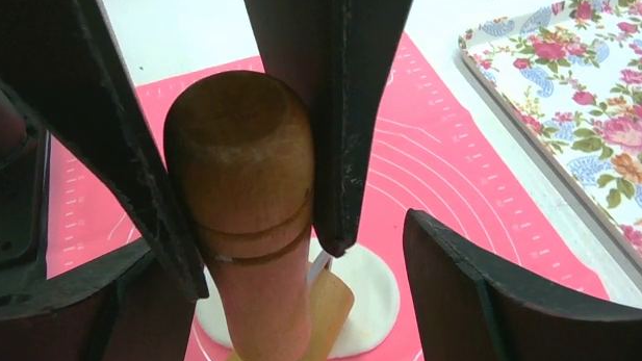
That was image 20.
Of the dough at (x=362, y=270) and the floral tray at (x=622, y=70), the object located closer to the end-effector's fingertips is the dough.
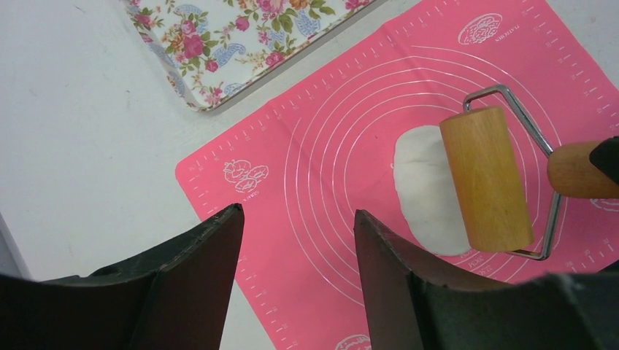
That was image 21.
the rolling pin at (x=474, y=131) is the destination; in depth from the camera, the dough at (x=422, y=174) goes closer
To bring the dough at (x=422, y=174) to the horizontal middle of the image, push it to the left.
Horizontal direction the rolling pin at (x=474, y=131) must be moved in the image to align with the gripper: left.
